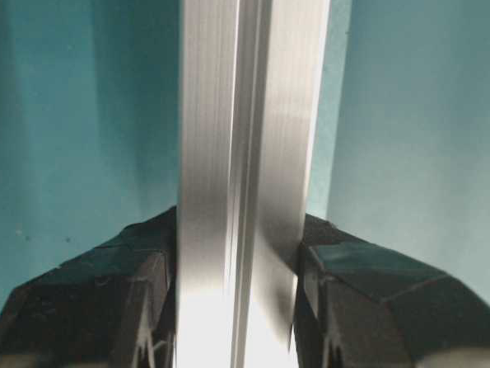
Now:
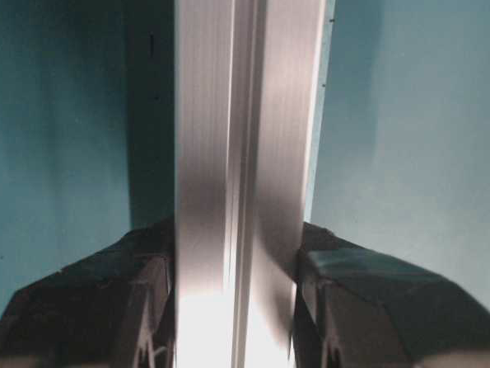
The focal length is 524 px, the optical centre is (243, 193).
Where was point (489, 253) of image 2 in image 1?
[473, 162]
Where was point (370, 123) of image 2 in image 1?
[387, 59]
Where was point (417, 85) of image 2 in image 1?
[423, 31]
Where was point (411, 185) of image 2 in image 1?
[416, 107]
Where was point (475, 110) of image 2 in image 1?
[465, 51]
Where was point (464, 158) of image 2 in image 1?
[456, 87]
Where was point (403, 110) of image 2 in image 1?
[412, 50]
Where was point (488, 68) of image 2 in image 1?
[475, 19]
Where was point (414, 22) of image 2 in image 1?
out of view
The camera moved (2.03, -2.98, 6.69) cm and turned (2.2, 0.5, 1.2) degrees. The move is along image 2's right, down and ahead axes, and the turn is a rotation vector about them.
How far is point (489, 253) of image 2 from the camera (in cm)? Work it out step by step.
Same point in image 1: (473, 162)
Lens distortion: small
With the camera's turn undone = (473, 162) rotated by (-2.2, -0.5, -1.2) degrees = (467, 177)
Parallax in y = 177 − 253 = -76 px
Pixels from centre = 177 − 193 = -16 px
Depth = (focal length × move down − pixels from centre × move ahead) ÷ parallax = (524 × (-2.98) − (-16) × 6.69) ÷ (-76) = (-1561.52 − (-107.04)) ÷ (-76) = -1454.48 ÷ (-76) = 19.1 cm
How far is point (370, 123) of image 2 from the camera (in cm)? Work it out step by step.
Same point in image 1: (387, 59)
Lens distortion: small
With the camera's turn undone = (387, 59) rotated by (-2.2, -0.5, -1.2) degrees = (378, 78)
Parallax in y = 78 − 123 = -45 px
Pixels from centre = 78 − 193 = -115 px
Depth = (focal length × move down − pixels from centre × move ahead) ÷ parallax = (524 × (-2.98) − (-115) × 6.69) ÷ (-45) = (-1561.52 − (-769.35)) ÷ (-45) = -792.17 ÷ (-45) = 17.6 cm
